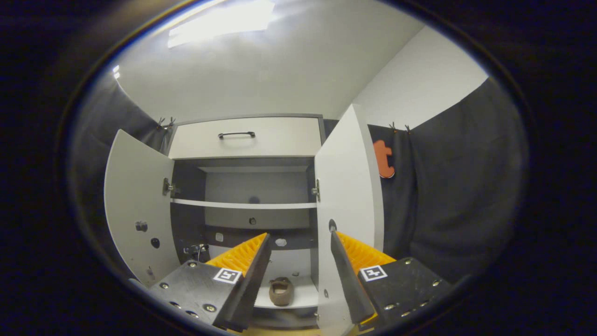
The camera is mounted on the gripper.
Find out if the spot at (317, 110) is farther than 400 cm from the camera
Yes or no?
No.
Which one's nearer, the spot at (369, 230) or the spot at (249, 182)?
spot at (369, 230)
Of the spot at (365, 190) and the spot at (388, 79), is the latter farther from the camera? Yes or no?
Yes.
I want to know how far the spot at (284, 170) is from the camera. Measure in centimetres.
59.2
